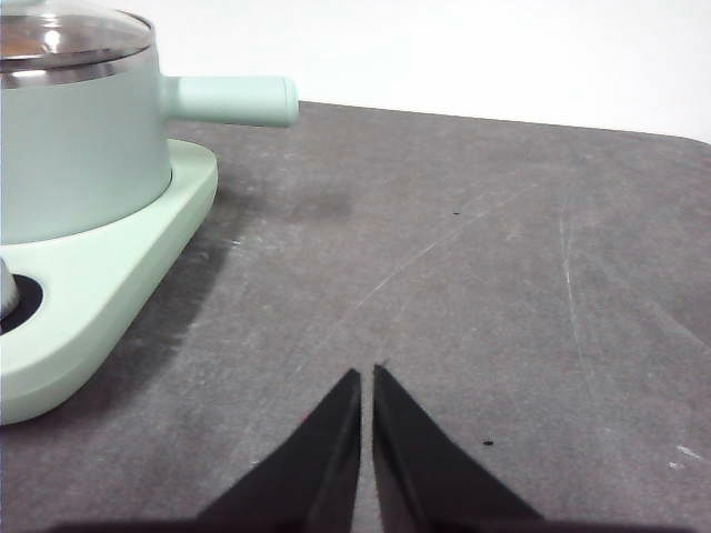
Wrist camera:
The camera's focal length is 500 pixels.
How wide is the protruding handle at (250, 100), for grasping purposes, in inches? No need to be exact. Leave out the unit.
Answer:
1
